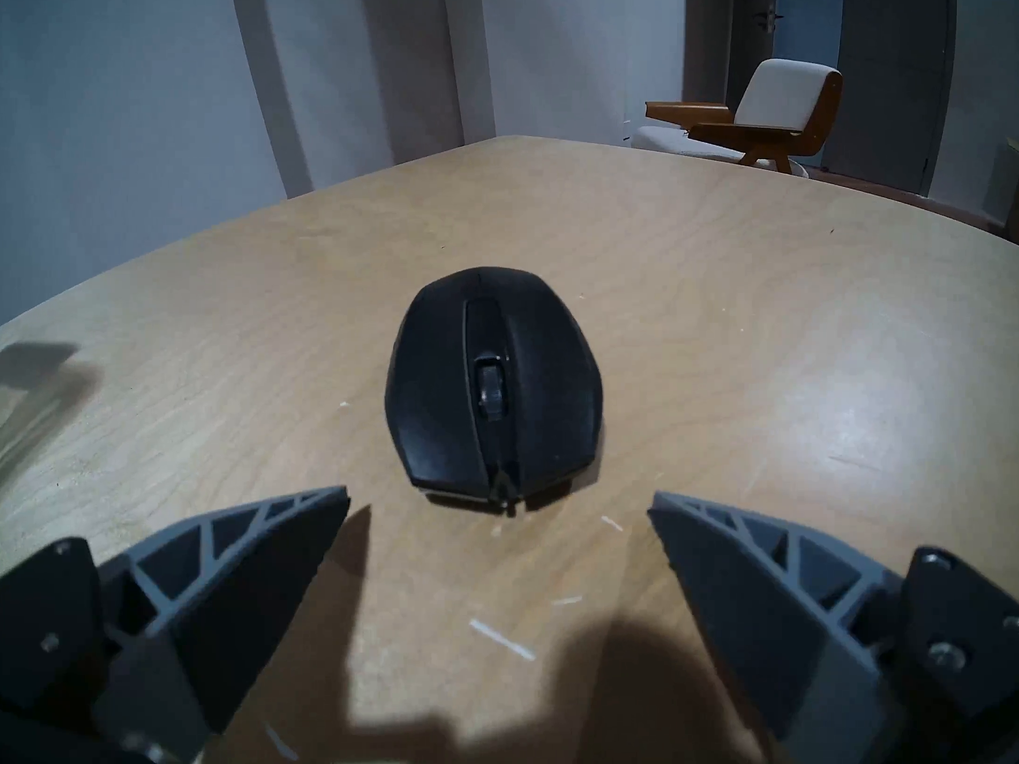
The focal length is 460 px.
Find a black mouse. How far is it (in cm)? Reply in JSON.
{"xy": [494, 398], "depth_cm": 11.9}
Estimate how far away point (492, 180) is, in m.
0.387
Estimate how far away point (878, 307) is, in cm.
18.7
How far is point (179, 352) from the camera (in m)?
0.208
